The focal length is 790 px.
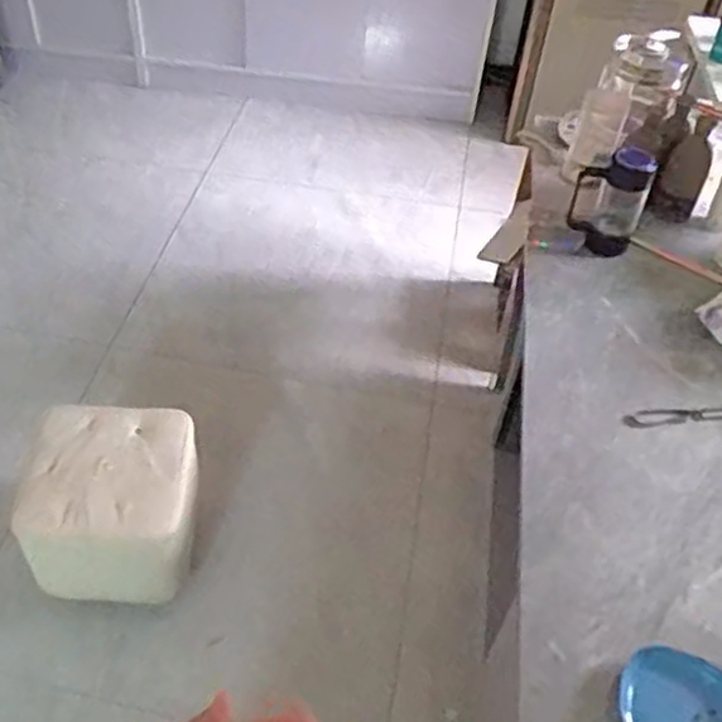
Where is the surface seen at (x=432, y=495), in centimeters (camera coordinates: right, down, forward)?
(13.8, 26.9, 162.2)

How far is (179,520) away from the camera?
131.6cm

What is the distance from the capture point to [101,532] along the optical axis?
128.1cm

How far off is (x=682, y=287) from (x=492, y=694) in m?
0.748

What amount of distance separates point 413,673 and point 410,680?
1.3cm

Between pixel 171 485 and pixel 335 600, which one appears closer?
pixel 171 485

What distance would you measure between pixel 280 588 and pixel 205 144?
1496mm

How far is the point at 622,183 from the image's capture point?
1336mm

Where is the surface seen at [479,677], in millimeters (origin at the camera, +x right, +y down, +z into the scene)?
(192, 528, 1371)

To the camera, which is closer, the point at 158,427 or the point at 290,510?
the point at 158,427

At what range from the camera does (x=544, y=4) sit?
234.2 centimetres

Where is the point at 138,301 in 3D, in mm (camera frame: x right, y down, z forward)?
(-557, -149, 1917)

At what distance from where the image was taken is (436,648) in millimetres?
1422

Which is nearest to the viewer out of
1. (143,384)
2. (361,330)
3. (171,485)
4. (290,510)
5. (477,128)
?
(171,485)

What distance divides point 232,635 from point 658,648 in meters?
0.799

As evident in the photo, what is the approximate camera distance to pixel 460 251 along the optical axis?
90.90 inches

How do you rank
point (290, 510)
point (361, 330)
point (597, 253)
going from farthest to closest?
point (361, 330), point (290, 510), point (597, 253)

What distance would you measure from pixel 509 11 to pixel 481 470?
5.741 ft

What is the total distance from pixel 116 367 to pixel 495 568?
93.6 centimetres

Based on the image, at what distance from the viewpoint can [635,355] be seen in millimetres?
1282

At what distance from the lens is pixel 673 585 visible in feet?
3.345

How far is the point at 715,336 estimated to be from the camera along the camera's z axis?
1299 millimetres

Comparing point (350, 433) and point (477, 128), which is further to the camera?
point (477, 128)
